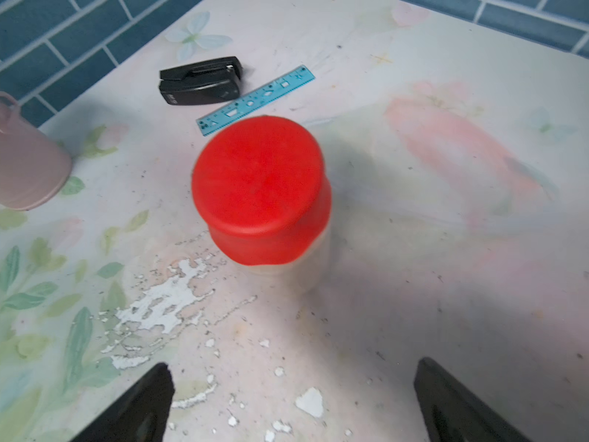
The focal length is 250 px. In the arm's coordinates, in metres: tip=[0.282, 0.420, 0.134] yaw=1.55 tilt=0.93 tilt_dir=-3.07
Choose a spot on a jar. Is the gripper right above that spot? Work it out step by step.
Jar: pixel (259, 179)
Where the gripper would land: (305, 366)
Gap right in the image: about -0.011 m
Gap up in the image: about 0.071 m
Image right, in the arm's axes = (cos(yaw), sin(yaw)) = (cos(1.55), sin(1.55)) = (0.021, 1.000)
Image up, in the arm's axes = (-sin(yaw), cos(yaw)) = (-1.000, 0.021)
Move = gap right * image right + gap up * image up = -0.011 * (0.021, 1.000) + 0.071 * (-1.000, 0.021) = (-0.071, -0.010) m
Target = tip + move = (0.282, 0.420) + (-0.071, -0.010) = (0.211, 0.410) m
Length of the move = sqrt((-0.071)^2 + (-0.010)^2) = 0.072 m
Lined up (within 0.02 m)? 0.072 >= 0.02, so no
